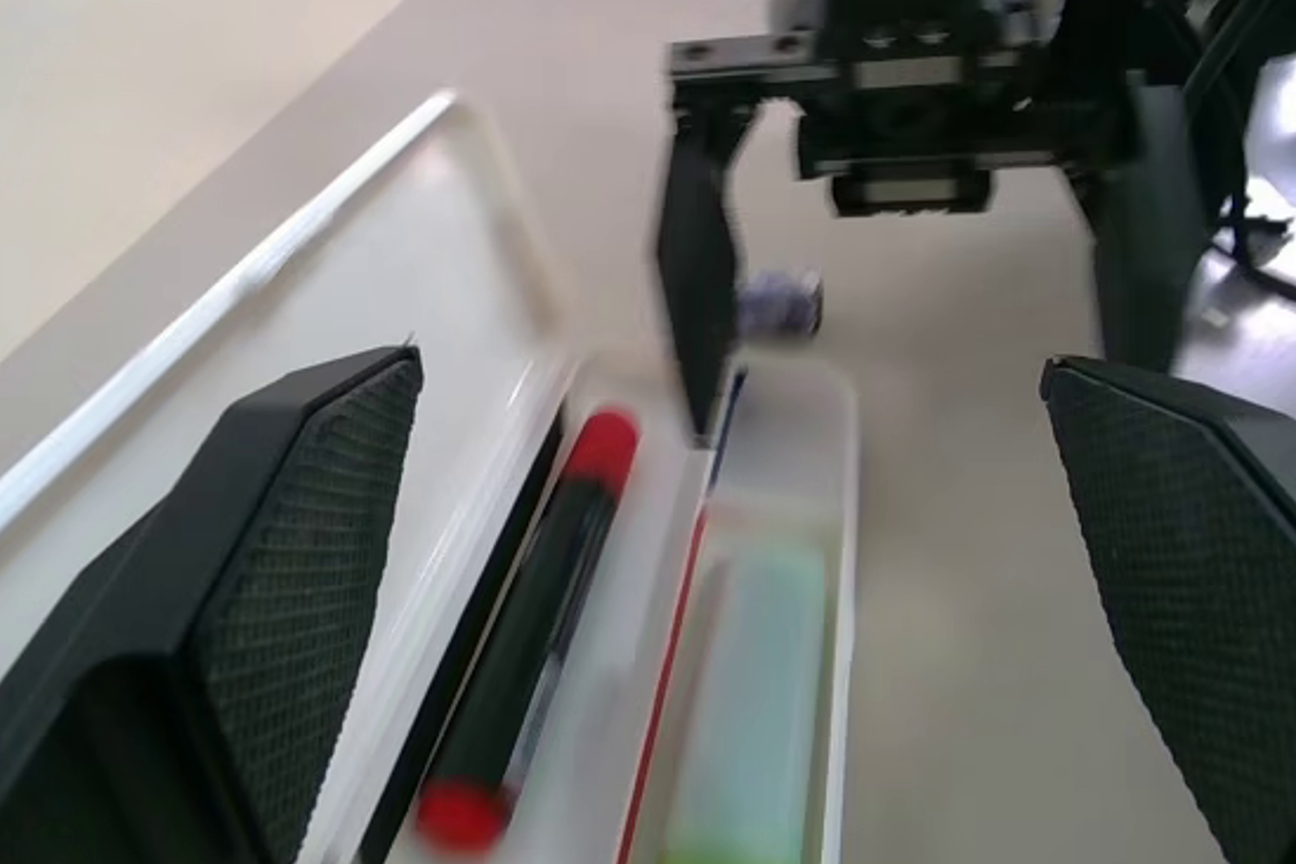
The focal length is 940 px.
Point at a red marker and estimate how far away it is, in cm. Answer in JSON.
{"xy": [480, 763], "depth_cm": 17.9}
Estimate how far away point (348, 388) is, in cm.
8.6
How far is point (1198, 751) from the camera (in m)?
0.074
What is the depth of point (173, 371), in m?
0.150
